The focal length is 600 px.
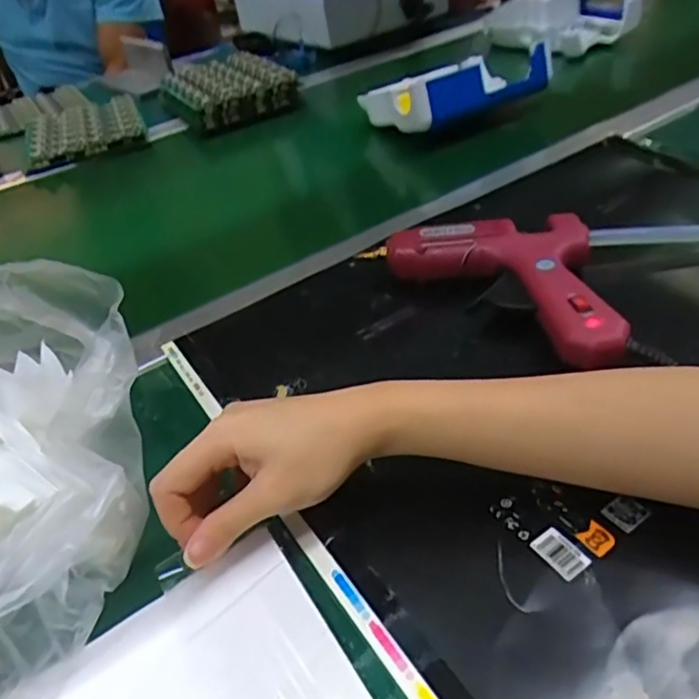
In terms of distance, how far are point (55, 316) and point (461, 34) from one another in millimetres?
867

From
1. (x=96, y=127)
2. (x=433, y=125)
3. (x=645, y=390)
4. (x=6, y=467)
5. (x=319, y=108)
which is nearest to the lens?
(x=645, y=390)

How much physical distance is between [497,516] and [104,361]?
20.4cm

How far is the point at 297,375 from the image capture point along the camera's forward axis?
15.72 inches

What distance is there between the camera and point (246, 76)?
81.5cm

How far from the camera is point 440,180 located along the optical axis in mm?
718

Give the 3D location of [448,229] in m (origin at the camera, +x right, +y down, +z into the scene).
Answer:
(0.074, -0.090, 0.446)

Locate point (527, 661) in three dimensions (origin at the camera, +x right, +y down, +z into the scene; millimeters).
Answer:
(74, 130, 248)

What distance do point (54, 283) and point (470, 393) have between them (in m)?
0.20

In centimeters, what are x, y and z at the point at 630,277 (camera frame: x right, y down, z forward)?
(21.1, -5.4, 44.8)

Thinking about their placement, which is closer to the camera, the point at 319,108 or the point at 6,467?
the point at 6,467

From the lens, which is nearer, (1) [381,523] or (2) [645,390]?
(2) [645,390]

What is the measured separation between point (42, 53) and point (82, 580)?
131.3 cm

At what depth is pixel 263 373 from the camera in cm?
40.2

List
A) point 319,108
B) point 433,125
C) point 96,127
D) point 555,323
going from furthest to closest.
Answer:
point 319,108 → point 96,127 → point 433,125 → point 555,323

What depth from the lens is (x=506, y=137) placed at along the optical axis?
0.71 metres

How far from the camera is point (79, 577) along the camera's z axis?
0.868 ft

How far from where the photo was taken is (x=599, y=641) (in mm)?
251

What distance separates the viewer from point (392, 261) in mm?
447

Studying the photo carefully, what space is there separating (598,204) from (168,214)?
3.637 ft

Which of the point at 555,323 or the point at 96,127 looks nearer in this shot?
the point at 555,323

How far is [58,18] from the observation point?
1192mm

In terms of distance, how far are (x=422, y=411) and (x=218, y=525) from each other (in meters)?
0.11
